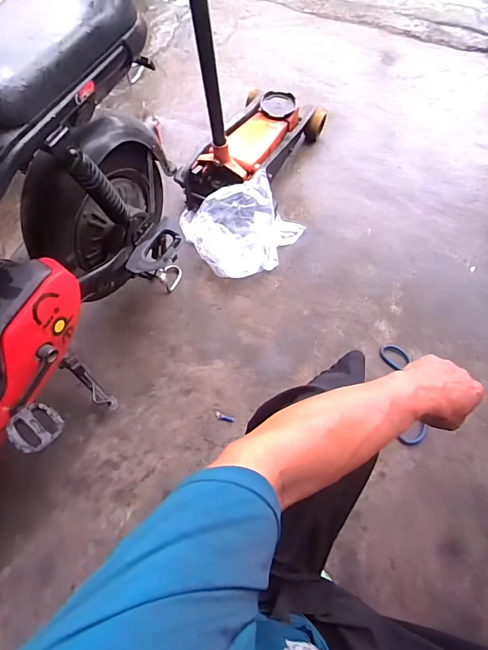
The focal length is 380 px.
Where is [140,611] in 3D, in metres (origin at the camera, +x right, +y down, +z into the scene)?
(-0.046, 0.128, 0.168)

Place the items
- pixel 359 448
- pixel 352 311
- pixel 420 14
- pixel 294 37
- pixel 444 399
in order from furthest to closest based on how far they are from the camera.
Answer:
1. pixel 420 14
2. pixel 294 37
3. pixel 352 311
4. pixel 444 399
5. pixel 359 448

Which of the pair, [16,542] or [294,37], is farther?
[294,37]

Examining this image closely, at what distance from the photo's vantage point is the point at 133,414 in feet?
2.894

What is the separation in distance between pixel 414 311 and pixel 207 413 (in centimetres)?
59.3

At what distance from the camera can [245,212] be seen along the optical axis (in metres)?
1.025

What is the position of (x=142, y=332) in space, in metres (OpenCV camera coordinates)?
(-0.265, 0.020, 0.986)

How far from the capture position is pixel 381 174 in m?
1.324

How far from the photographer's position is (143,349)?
977 mm

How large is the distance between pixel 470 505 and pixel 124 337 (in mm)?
892

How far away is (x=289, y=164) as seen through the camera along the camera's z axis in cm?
124.9

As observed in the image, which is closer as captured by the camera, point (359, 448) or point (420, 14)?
point (359, 448)

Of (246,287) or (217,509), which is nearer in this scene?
(217,509)

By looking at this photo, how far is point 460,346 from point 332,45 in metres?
1.316

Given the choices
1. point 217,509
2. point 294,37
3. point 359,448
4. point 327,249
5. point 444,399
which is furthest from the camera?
point 294,37

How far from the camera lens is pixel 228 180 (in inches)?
41.70

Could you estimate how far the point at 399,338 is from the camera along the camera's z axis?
978mm

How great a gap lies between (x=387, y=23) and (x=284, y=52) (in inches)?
24.10

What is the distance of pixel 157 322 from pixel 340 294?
48.7 centimetres

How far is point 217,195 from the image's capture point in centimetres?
100.8

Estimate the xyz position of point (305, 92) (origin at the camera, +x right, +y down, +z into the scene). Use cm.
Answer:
(24.7, -93.2, 151.1)

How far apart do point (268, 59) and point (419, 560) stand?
1796mm

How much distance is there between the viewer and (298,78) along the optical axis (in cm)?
151.7
